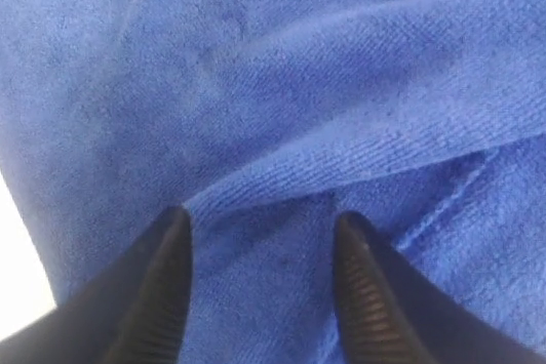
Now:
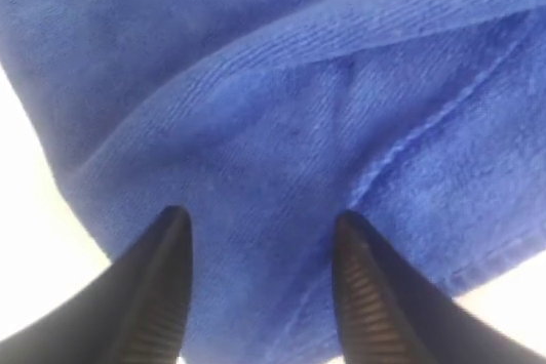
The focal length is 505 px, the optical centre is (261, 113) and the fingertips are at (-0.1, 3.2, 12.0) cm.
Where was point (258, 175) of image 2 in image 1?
[252, 306]
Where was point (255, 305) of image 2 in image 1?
out of view
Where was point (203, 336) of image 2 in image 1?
out of view
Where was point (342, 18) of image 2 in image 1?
[316, 160]
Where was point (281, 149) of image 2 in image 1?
[273, 278]
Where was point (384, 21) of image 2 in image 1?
[354, 163]
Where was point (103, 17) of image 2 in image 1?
[106, 152]
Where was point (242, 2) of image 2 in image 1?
[232, 137]
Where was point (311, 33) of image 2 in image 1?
[289, 173]
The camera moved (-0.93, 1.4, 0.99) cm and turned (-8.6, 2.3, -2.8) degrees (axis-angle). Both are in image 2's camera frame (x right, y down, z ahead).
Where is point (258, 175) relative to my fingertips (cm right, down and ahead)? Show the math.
Match in image 1: (252, 306)
Lens distortion: small
Without the rotation = (252, 306) rotated by (8.6, -2.3, 2.8) degrees = (225, 222)
Disparity in y = 222 - 175 = 47 px
Pixels from centre = 222 - 113 = 109 px
Depth = (focal length × move down - pixels from centre × move ahead) / disparity = (505 × 1.4 - 109 × 0.99) / 47 = (707 - 107.91) / 47 = 599.09 / 47 = 12.7 cm
Right of the camera = (x - centre x) × depth / focal length = (258 - 261) × 12.7 / 505 = -0.1 cm
Down from the camera = (y - centre y) × depth / focal length = (175 - 113) × 12.7 / 505 = 1.6 cm
Offset = (right, down, depth) - fingertips = (-0.1, 1.6, 12.7) - (-0.1, 3.2, 12.0) = (0.0, -1.6, 0.7) cm
Between the fingers? maybe
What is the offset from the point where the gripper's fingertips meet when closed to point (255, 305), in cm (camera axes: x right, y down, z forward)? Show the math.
Match in image 1: out of view, so can't triangulate
Estimated depth ≈ 13.5 cm
Right of the camera = (x - centre x) × depth / focal length = (255 - 261) × 13.5 / 505 = -0.2 cm
Down from the camera = (y - centre y) × depth / focal length = (305 - 113) × 13.5 / 505 = 5.1 cm
Offset = (right, down, depth) - fingertips = (-0.2, 5.1, 13.5) - (-0.1, 3.2, 12.0) = (-0.1, 1.9, 1.5) cm
Between the fingers? no
